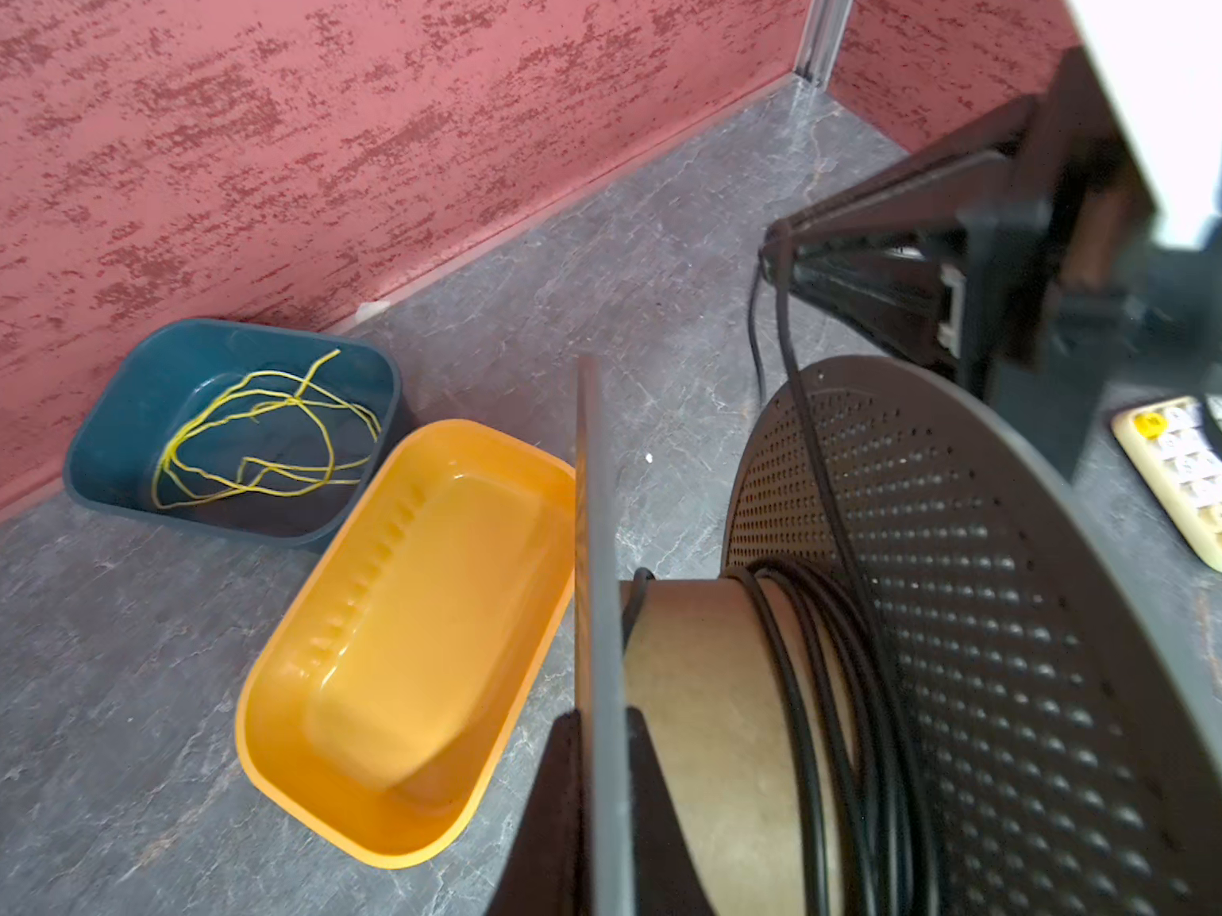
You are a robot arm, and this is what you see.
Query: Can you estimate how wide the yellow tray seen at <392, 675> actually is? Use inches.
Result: 6.5 inches
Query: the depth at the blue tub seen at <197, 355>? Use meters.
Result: 0.475 meters
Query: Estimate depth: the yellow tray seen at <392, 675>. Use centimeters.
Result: 38.8 centimeters
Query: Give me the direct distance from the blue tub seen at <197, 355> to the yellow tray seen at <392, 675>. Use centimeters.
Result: 32.0 centimeters
